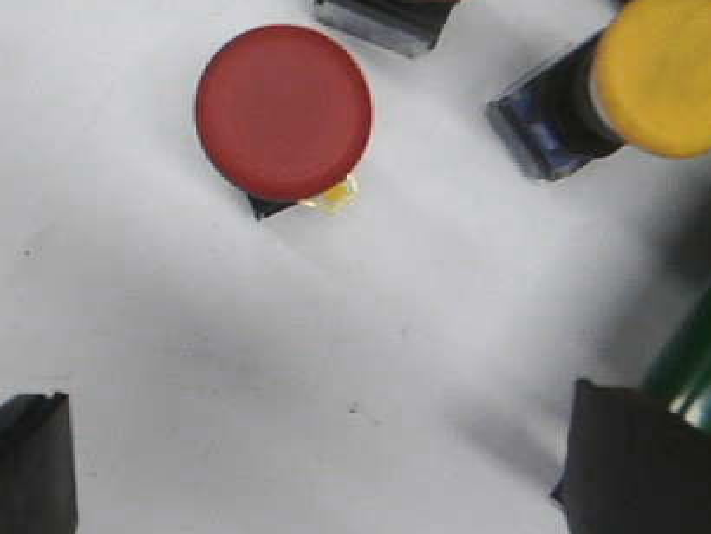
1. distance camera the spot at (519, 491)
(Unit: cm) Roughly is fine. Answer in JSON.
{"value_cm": 27}
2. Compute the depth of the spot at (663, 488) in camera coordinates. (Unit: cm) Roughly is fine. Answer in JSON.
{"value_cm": 10}
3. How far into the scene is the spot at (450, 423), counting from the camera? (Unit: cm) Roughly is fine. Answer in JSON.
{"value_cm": 27}
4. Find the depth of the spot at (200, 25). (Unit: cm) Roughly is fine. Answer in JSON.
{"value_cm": 25}
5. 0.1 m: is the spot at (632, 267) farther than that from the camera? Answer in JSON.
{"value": true}
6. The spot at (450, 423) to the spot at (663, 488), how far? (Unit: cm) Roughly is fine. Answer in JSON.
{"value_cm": 17}
